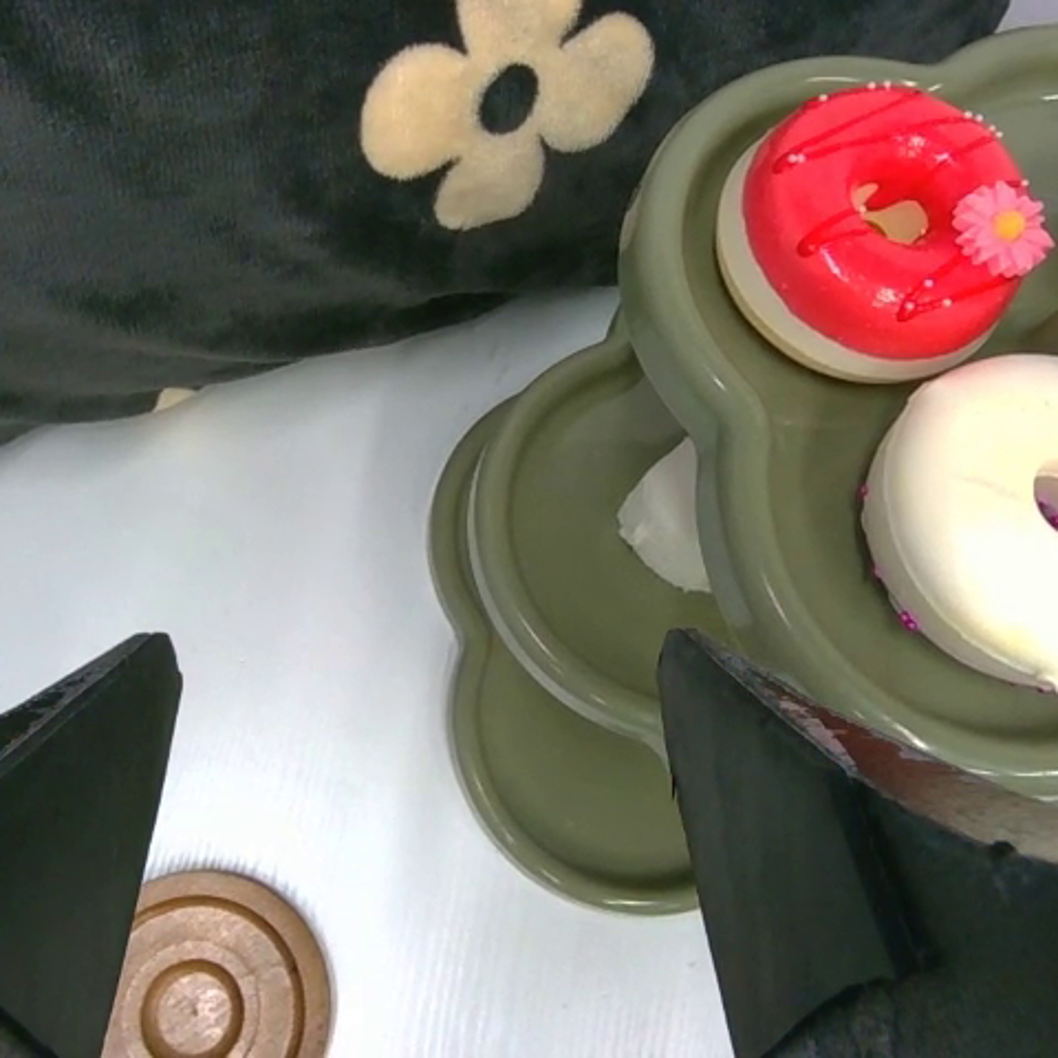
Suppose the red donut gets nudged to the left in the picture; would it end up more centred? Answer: yes
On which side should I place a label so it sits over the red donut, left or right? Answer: right
